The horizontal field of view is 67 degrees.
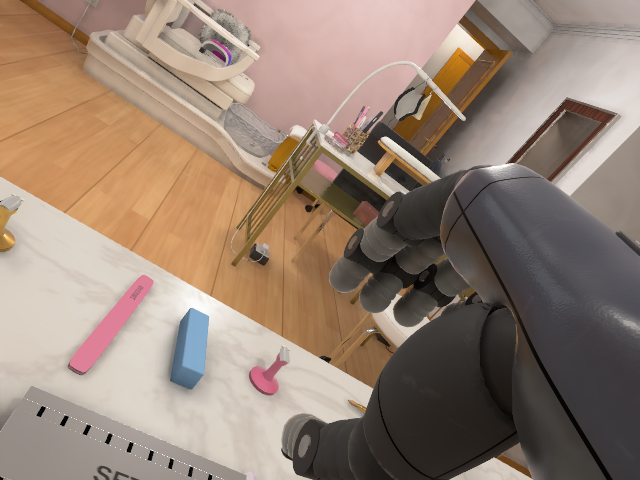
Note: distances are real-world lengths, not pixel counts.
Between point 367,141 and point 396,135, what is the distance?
0.186 m

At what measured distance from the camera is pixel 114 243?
0.597 metres

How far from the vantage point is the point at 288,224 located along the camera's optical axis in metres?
3.438

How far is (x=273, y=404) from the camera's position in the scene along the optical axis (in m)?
0.553

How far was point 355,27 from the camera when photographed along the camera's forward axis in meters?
3.712

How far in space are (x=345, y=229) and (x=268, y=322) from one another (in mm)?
2121

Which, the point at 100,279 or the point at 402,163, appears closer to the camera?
the point at 100,279

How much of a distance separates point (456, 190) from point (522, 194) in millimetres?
22

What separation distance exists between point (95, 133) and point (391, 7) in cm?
235.3

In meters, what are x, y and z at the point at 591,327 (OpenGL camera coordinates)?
(0.043, -0.014, -0.076)

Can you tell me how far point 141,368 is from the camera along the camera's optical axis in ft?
1.540

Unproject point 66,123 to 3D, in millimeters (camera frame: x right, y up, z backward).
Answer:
(-1301, 598, -2499)

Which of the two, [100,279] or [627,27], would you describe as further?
[627,27]

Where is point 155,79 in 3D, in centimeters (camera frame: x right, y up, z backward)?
(-110.8, 108.1, -327.8)

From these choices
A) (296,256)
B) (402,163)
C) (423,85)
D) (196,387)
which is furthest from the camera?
(423,85)

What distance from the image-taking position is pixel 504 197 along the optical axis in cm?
11.5

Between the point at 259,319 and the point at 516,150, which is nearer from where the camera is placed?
the point at 259,319

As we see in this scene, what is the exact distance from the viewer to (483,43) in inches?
191.96

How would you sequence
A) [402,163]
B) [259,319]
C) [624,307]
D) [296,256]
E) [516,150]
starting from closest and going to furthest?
[624,307] → [259,319] → [402,163] → [296,256] → [516,150]

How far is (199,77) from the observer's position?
325.8 cm

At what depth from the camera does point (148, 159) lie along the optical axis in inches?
109.96

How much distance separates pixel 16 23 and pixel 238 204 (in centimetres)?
183.2

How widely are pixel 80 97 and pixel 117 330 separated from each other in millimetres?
2823
